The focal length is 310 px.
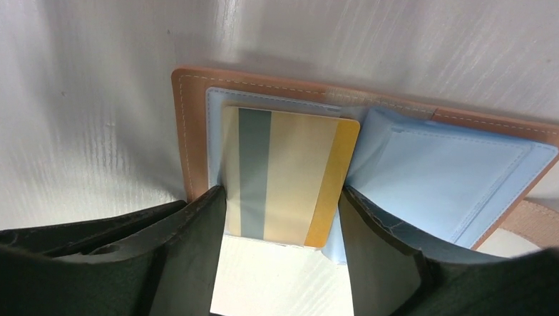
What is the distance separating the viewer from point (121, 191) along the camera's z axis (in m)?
0.169

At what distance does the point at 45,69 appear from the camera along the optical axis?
0.126 meters

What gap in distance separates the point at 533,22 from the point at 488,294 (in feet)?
0.319

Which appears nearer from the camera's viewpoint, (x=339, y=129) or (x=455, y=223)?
(x=339, y=129)

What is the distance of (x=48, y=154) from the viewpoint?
157 mm

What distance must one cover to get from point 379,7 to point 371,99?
0.033 metres

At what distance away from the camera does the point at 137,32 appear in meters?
0.112

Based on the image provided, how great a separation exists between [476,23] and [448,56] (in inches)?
0.49

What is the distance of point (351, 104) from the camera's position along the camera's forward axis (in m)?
0.119

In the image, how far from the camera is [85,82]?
0.128 metres

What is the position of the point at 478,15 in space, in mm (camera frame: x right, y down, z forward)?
(64, -46, 97)

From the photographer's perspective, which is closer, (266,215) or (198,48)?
(198,48)

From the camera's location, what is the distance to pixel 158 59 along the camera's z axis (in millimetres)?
118

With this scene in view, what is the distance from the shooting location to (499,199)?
143 mm

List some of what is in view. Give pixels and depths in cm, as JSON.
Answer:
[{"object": "gold card", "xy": [290, 174], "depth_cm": 13.9}, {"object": "card holder", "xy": [190, 141], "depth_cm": 13.9}]

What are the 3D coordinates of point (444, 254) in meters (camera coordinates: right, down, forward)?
(0.036, 0.021, 0.066)

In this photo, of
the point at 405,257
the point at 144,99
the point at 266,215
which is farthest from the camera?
the point at 266,215

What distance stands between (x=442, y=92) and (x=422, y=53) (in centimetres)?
1.8
